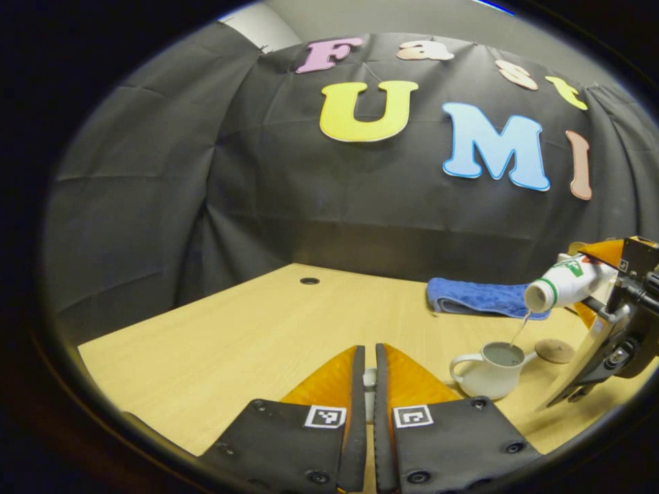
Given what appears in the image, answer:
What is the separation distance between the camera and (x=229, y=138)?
32.67 inches

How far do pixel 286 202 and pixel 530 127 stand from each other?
1.03m

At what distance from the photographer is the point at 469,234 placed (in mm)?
633

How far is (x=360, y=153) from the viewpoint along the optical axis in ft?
2.35

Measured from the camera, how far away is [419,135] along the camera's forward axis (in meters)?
0.64

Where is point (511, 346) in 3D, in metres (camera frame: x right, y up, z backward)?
(0.226, -0.149, -0.184)

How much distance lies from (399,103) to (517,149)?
1.581 feet

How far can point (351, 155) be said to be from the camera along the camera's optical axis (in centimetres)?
72.9

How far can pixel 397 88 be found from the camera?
638mm

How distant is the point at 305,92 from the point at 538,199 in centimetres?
105.7

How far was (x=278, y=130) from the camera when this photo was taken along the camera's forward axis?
777mm

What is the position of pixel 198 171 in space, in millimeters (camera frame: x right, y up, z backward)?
(-613, 377, -819)

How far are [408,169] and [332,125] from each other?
1.142 ft

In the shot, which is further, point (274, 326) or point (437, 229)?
point (437, 229)

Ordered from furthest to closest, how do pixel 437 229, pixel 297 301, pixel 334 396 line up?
pixel 437 229 > pixel 297 301 > pixel 334 396

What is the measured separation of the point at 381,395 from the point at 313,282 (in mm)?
632

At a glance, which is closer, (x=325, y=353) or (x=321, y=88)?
(x=325, y=353)

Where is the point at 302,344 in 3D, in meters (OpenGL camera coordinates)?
(-0.052, -0.181, -0.338)

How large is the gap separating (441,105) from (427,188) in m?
0.41

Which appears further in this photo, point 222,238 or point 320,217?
point 222,238

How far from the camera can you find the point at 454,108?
57.5 centimetres

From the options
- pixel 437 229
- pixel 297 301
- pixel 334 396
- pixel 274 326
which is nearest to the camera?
pixel 334 396

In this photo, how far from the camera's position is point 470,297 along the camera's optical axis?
1.509 feet
